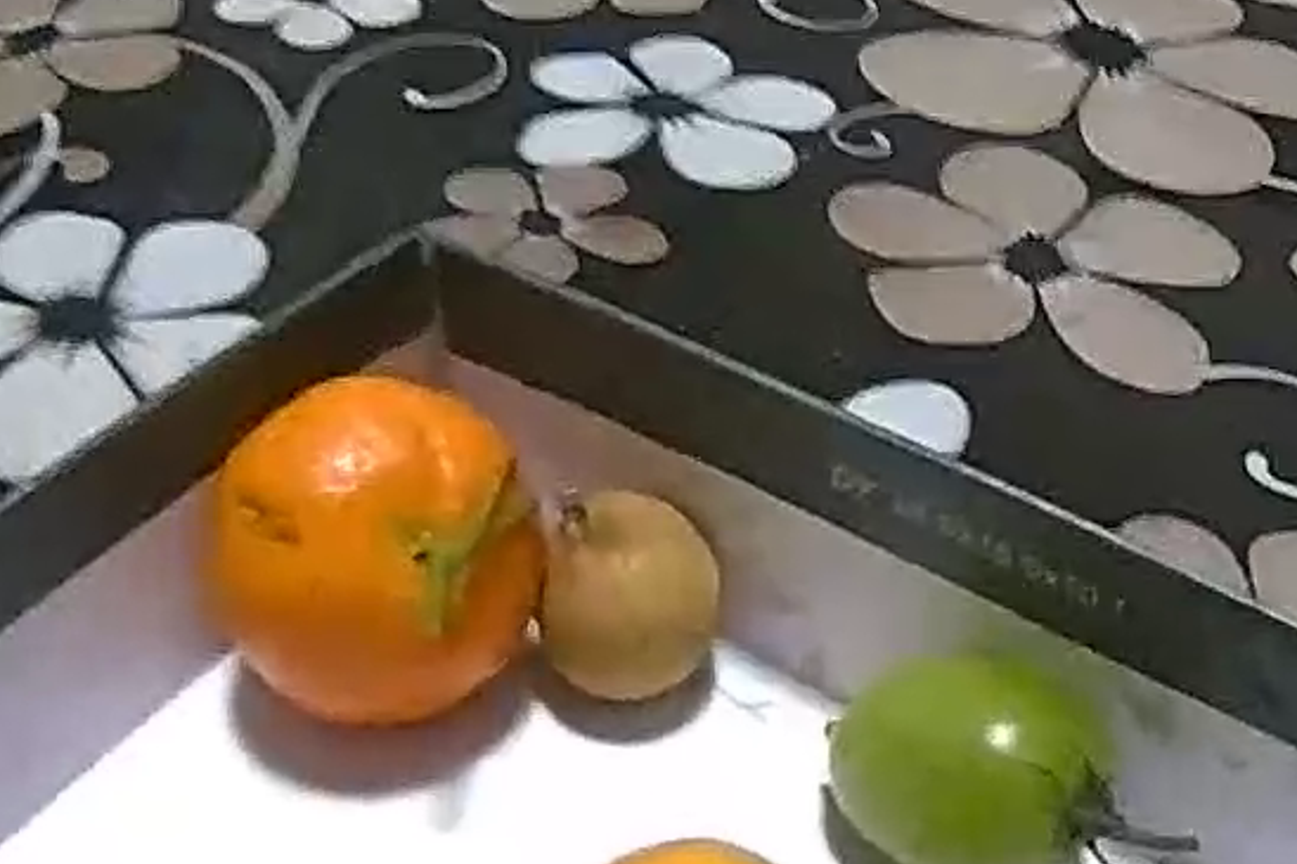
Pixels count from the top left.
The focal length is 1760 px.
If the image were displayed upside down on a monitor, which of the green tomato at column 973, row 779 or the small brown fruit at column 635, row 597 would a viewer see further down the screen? The small brown fruit
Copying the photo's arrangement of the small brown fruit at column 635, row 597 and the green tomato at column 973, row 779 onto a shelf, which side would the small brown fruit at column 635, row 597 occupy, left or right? Left
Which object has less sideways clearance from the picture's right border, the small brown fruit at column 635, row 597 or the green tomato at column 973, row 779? The green tomato
